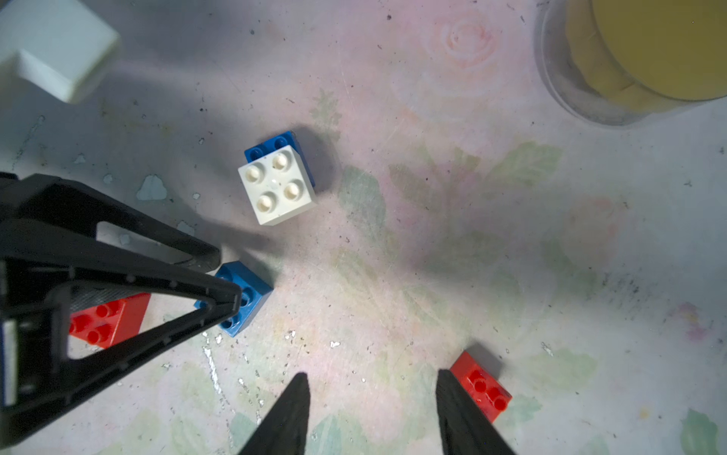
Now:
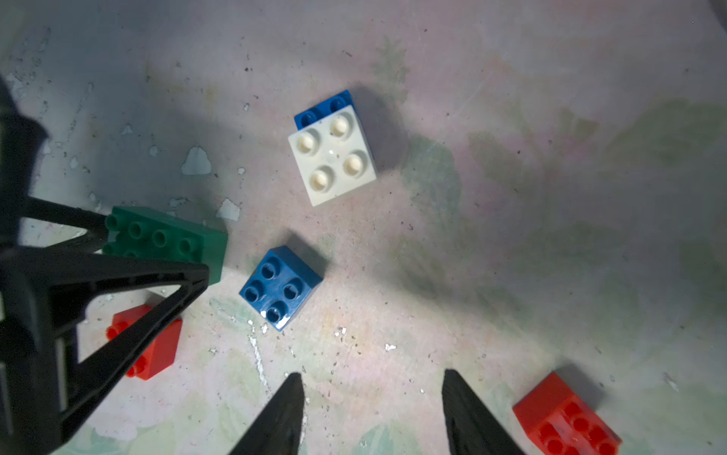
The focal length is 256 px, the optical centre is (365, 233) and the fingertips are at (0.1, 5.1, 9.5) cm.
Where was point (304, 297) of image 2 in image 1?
[255, 305]
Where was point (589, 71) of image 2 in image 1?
[471, 121]
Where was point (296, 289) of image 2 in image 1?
[247, 297]
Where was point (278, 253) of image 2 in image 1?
[231, 267]
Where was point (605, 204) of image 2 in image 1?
[490, 217]
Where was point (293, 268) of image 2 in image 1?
[245, 279]
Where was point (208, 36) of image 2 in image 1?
[165, 80]
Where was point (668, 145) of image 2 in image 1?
[527, 173]
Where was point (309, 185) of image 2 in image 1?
[256, 207]
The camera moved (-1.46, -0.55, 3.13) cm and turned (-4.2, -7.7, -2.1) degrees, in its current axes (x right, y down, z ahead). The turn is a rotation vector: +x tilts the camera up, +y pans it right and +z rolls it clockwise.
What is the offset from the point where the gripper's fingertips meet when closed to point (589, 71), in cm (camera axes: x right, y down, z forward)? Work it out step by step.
Match in image 1: (471, 121)
Lens distortion: small
With the camera's turn undone = (471, 121) rotated by (4.2, 7.7, 2.1) degrees = (524, 94)
Shift in x = 524 - 589 = -65 px
Pixels from centre = 524 - 365 = 159 px
Depth = (focal length × move right - pixels from centre × move ahead) / shift = (256 × (-1.46) - 159 × 3.13) / (-65) = (-373.76 - 497.67) / (-65) = -871.43 / (-65) = 13.4 cm
Right of the camera ≈ 11.7 cm
Down from the camera ≈ -7.9 cm
From the fingertips = (right, down, depth) - fingertips = (11.7, -7.9, 13.4) - (0.1, 5.1, 9.5) = (11.6, -13.0, 3.9) cm
Would closing now pinch that exact spot? no
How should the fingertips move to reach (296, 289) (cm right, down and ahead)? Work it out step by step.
Match in image 1: (247, 297)
Lens distortion: small
With the camera's turn undone = (247, 297) rotated by (4.2, 7.7, 2.1) degrees = (286, 271)
Shift in y = 271 - 289 = -18 px
Pixels from centre = 271 - 233 = 38 px
Depth = (focal length × move down - pixels from centre × move ahead) / shift = (256 × (-0.55) - 38 × 3.13) / (-18) = (-140.8 - 118.94) / (-18) = -259.74 / (-18) = 14.4 cm
Right of the camera ≈ -3.9 cm
Down from the camera ≈ 2.9 cm
From the fingertips = (right, down, depth) - fingertips = (-3.9, 2.9, 14.4) - (0.1, 5.1, 9.5) = (-4.0, -2.2, 4.9) cm
Would closing now pinch that exact spot? no
